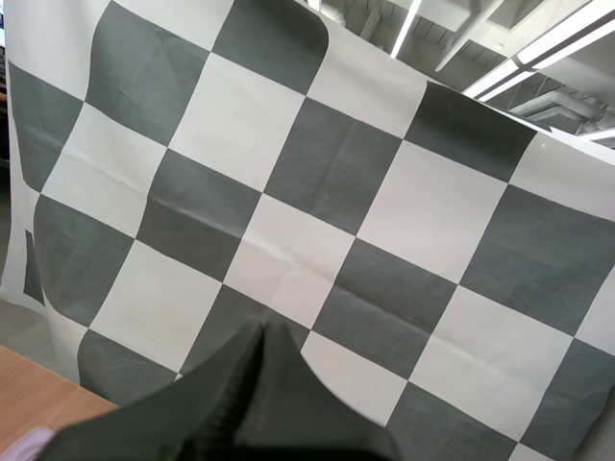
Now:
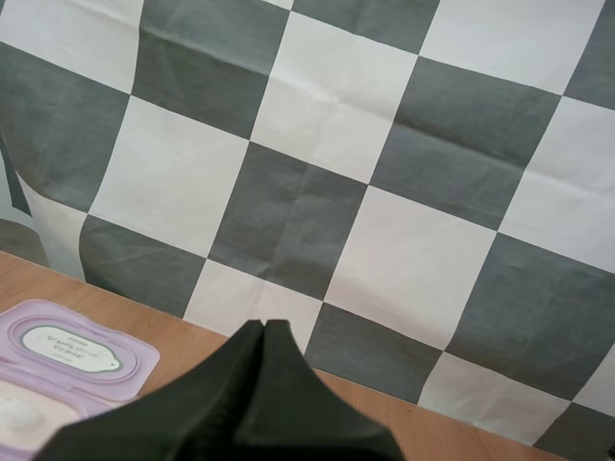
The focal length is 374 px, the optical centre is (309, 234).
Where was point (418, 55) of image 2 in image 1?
[355, 236]
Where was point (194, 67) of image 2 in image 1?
[185, 226]
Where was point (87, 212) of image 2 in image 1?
[88, 327]
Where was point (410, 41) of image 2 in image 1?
[350, 225]
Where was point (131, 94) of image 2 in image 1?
[135, 238]
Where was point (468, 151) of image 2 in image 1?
[388, 314]
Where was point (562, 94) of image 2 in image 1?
[458, 283]
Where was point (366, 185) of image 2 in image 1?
[309, 330]
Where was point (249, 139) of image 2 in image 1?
[222, 282]
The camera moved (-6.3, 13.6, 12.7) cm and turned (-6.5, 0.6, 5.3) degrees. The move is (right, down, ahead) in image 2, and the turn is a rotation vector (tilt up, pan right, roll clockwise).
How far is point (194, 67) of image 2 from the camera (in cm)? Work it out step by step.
Match in image 1: (185, 226)
Lens distortion: small
Without the rotation = (185, 226) rotated by (6.5, -0.6, -5.3) degrees = (178, 195)
Parallax in y = 195 - 67 = 128 px
Pixels from centre = 195 - 234 = -39 px
Depth = (focal length * move down - pixels from centre * move ahead) / parallax = (374 * 13.6 - (-39) * 12.7) / 128 = (5086.4 - (-495.3)) / 128 = 5581.7 / 128 = 43.6 cm
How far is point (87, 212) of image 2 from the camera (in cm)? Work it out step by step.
Match in image 1: (88, 327)
Lens distortion: small
Without the rotation = (88, 327) rotated by (6.5, -0.6, -5.3) degrees = (96, 303)
Parallax in y = 303 - 212 = 91 px
Pixels from centre = 303 - 234 = 69 px
Depth = (focal length * move down - pixels from centre * move ahead) / parallax = (374 * 13.6 - 69 * 12.7) / 91 = (5086.4 - 876.3) / 91 = 4210.1 / 91 = 46.3 cm
